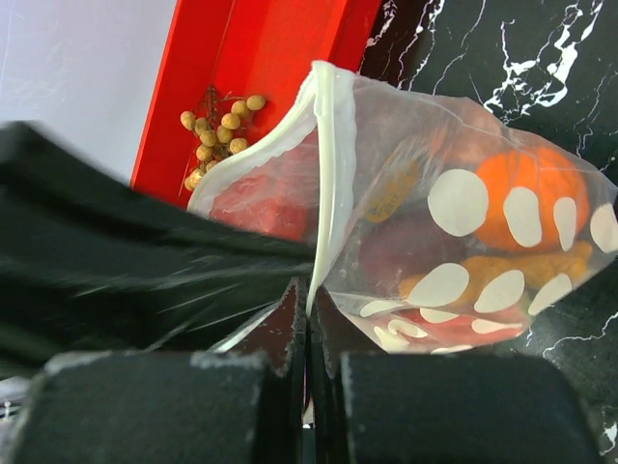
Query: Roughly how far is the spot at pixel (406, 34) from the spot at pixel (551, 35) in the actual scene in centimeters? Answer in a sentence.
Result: It comes to 13.6 cm.
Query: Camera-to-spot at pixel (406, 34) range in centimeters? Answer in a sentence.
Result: The depth is 39.0 cm.
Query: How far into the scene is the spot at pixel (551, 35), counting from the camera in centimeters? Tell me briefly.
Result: Approximately 31.1 cm.
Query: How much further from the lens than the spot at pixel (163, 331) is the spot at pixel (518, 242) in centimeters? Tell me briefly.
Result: by 4.1 cm
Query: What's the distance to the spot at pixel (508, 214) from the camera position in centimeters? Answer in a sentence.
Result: The depth is 18.4 cm.
